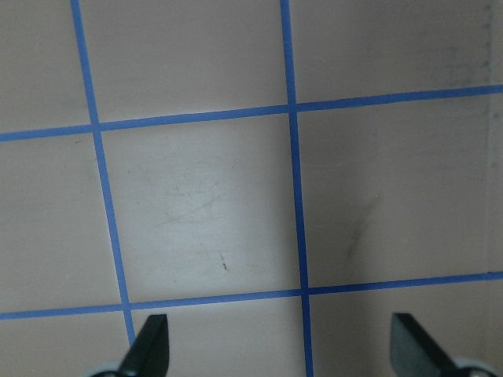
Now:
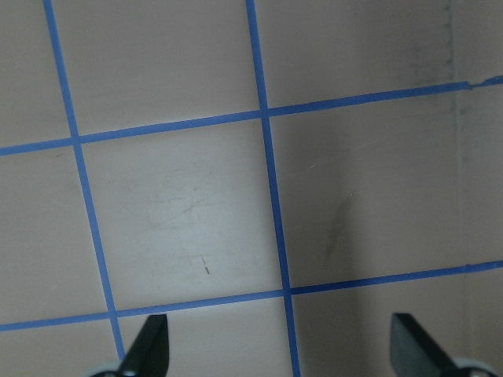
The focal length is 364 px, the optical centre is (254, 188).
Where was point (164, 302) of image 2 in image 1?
[179, 297]
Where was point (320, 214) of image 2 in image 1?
[343, 214]
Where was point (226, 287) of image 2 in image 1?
[243, 284]
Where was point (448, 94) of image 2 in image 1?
[482, 97]
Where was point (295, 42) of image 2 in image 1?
[328, 35]
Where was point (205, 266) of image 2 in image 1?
[223, 262]
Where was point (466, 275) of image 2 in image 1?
[487, 282]
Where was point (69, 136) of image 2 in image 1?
[89, 123]
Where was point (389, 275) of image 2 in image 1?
[409, 279]
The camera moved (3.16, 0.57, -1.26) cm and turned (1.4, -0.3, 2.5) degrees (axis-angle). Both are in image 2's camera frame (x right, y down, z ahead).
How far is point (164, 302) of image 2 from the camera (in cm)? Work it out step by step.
Same point in image 1: (179, 297)
Lens distortion: small
Without the rotation = (179, 297) rotated by (-1.4, 0.3, -2.5) degrees = (185, 310)
Disparity in x = 185 − 164 = 21 px
Pixels from centre = 185 − 254 = -69 px
Depth = (focal length × move right − pixels from centre × move ahead) ÷ disparity = (364 × 3.16 − (-69) × (-1.26)) ÷ 21 = (1150.24 − 86.94) ÷ 21 = 1063.3 ÷ 21 = 50.6 cm
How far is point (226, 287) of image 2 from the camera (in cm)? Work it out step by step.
Same point in image 1: (243, 284)
Lens distortion: small
Without the rotation = (243, 284) rotated by (-1.4, 0.3, -2.5) degrees = (249, 294)
Disparity in x = 249 − 226 = 23 px
Pixels from centre = 249 − 254 = -5 px
Depth = (focal length × move right − pixels from centre × move ahead) ÷ disparity = (364 × 3.16 − (-5) × (-1.26)) ÷ 23 = (1150.24 − 6.3) ÷ 23 = 1143.94 ÷ 23 = 49.7 cm
